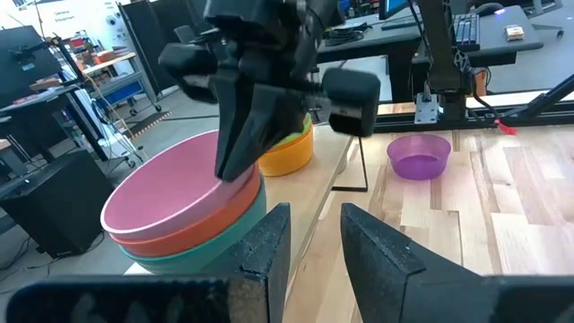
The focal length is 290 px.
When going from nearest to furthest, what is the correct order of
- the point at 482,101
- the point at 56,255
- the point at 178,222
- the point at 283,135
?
the point at 178,222 → the point at 283,135 → the point at 482,101 → the point at 56,255

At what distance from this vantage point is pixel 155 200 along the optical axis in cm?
30.4

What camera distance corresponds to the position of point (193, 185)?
1.070 feet

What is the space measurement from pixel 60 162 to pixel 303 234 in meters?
2.646

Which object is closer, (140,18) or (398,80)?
(398,80)

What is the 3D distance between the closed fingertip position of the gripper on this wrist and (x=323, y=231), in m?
0.420

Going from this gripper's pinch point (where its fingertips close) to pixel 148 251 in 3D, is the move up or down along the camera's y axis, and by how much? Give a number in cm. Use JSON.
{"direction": "down", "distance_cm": 4.9}

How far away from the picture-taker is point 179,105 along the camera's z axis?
4945 mm

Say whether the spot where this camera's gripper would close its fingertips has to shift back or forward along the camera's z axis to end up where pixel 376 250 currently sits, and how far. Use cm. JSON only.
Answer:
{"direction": "back", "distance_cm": 3.8}

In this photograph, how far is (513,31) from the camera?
0.918m

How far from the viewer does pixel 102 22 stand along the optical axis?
4.159 m

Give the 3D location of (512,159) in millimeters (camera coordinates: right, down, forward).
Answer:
(421, -10, 543)

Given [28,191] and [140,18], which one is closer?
[28,191]

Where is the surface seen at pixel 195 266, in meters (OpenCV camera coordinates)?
(-0.077, 0.084, 0.236)

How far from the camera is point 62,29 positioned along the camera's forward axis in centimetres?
364.2

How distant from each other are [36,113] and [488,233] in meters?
3.575

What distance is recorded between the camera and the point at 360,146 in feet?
2.287

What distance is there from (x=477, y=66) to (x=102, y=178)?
273.3 cm

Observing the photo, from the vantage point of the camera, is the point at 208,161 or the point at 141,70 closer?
the point at 208,161

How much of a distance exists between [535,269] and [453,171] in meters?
0.226

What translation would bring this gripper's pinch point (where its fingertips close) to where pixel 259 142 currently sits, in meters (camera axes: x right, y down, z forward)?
(-0.033, -0.036, 0.116)

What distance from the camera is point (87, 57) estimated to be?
12.538 feet

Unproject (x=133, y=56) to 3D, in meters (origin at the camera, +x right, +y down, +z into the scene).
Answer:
(-2.354, -1.631, 4.336)

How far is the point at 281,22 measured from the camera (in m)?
0.198

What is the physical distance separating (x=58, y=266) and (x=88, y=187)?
1.980 feet

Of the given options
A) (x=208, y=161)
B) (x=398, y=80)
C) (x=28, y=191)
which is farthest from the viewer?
(x=28, y=191)

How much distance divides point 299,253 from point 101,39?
5.075m
